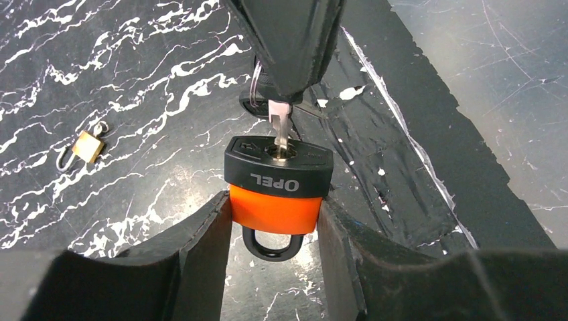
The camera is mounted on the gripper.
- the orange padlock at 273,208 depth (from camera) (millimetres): 125
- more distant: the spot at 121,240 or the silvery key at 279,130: spot at 121,240
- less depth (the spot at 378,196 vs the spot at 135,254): spot at 135,254
